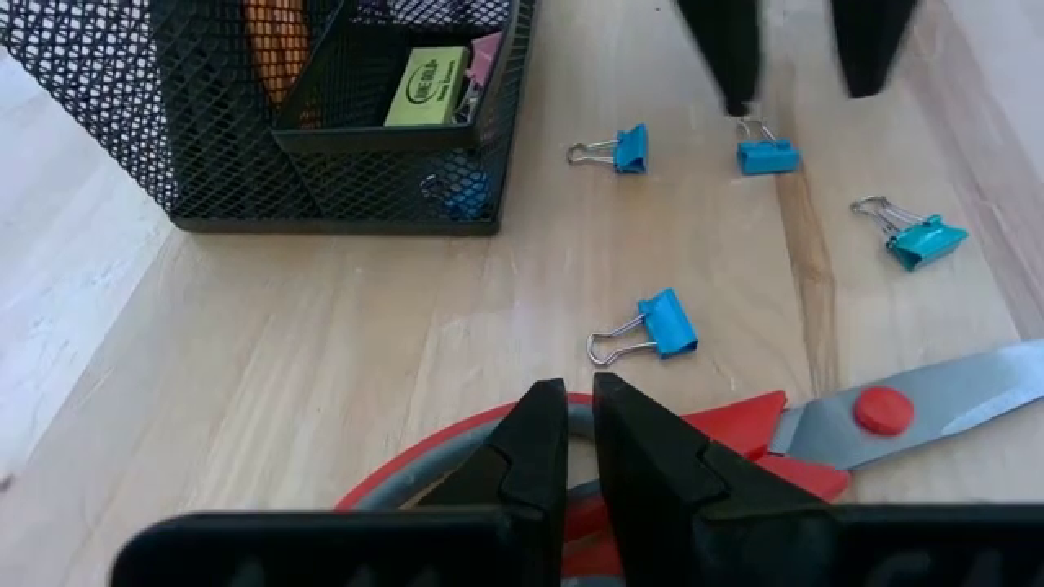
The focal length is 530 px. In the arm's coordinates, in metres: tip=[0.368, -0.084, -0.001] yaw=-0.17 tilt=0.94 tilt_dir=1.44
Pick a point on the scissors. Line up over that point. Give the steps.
Scissors: pixel (849, 418)
Going straight down, the gripper lands at: (573, 421)
Gap right in the picture ≈ 0.059 m
Gap up in the picture ≈ -0.003 m
Picture right, in the arm's axes = (cos(yaw), sin(yaw)) = (cos(-0.17), sin(-0.17)) = (0.986, -0.169)
Picture up, in the arm's axes = (-sin(yaw), cos(yaw)) = (0.169, 0.986)
Move = gap right · picture right + gap up · picture up = 0.059 · (0.986, -0.169) + (-0.003) · (0.169, 0.986) = (0.058, -0.013) m
Target = tip + move = (0.368, -0.084) + (0.058, -0.013) = (0.426, -0.097) m
Distance to move = √(0.058² + (-0.013)²) = 0.059 m
Already lined up (within 0.02 m)? 0.059 ≥ 0.02, so no
